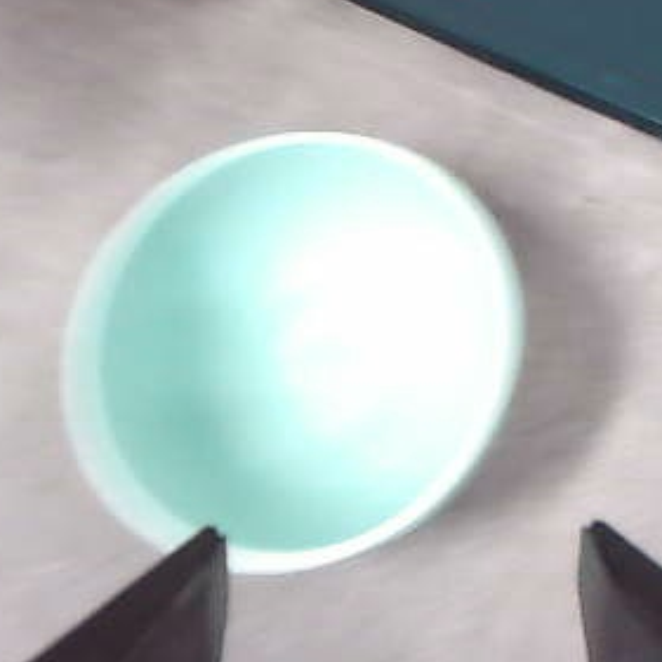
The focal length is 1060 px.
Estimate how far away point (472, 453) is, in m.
0.272
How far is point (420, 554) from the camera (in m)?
0.303
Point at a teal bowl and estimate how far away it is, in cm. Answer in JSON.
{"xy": [293, 333], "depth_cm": 33.4}
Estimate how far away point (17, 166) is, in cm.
38.6
